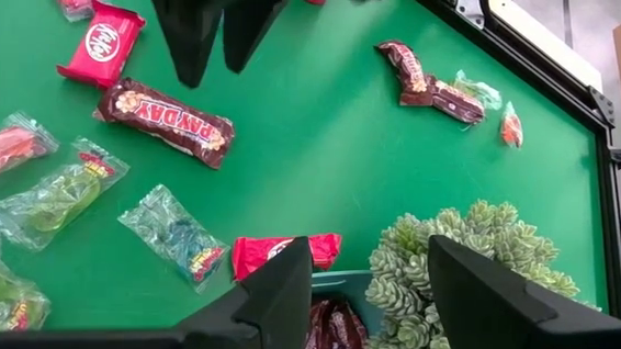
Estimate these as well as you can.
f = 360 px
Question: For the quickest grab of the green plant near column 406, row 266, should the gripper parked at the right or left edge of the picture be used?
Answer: right

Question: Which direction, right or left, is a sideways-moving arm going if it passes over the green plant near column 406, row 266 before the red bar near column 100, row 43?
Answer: left

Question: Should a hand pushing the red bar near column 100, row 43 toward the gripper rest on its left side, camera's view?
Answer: yes

